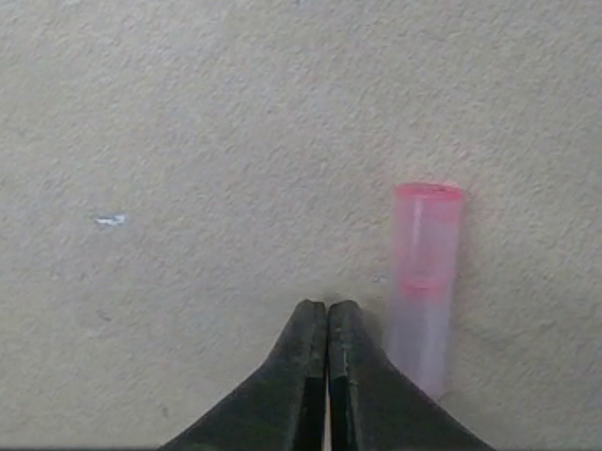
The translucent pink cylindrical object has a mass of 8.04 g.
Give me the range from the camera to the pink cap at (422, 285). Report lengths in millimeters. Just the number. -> 147
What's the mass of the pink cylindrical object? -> 8.04 g
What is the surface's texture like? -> It looks finely rough and grainy.
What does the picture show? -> A dark two-fingered gripper is over a greyish-beige textured surface, next to a translucent pink and whitish cylindrical object.
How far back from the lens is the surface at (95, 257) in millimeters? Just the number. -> 158
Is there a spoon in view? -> No, there isn't.
